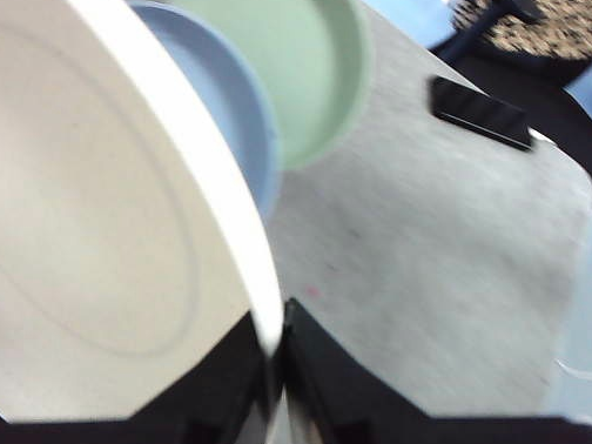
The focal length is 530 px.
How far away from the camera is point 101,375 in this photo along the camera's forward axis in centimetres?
17.5

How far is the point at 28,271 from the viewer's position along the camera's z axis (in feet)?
0.571

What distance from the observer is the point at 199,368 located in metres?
0.095

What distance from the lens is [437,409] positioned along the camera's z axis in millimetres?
483

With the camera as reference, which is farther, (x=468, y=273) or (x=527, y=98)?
(x=527, y=98)

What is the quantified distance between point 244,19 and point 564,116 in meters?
1.232

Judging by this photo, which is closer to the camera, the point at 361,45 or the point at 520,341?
the point at 361,45

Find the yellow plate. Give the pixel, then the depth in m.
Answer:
(45, 196), 0.151 m

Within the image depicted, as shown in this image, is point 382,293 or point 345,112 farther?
point 382,293

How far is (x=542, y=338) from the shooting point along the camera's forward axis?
575 millimetres

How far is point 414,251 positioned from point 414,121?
20.2 centimetres

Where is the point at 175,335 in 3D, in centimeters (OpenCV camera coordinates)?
(-3.4, 3.2, 15.1)

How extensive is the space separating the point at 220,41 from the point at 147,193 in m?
0.239

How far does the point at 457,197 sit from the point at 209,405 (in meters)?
0.599

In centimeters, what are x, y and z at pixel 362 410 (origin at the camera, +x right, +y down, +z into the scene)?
(1.0, 2.8, 8.1)

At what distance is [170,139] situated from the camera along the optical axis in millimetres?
87

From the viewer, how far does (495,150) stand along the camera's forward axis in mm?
724

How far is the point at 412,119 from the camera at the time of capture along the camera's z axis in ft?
2.270
